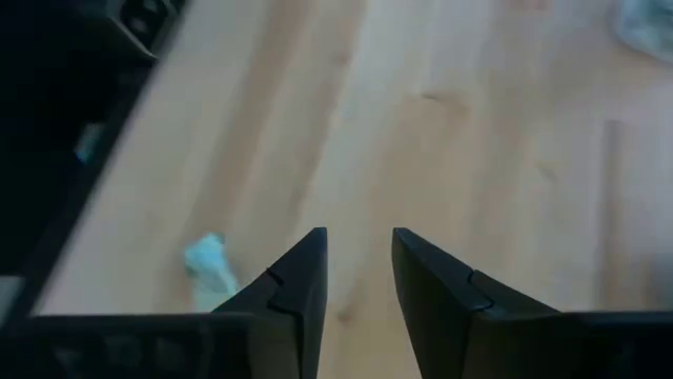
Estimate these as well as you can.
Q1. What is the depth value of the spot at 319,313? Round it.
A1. I'd estimate 0.08 meters.

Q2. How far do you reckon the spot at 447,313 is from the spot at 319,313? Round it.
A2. Best guess: 0.03 meters.

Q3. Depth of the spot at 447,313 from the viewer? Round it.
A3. Roughly 0.07 meters from the viewpoint.

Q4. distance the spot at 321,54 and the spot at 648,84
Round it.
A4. My estimate is 0.23 meters.

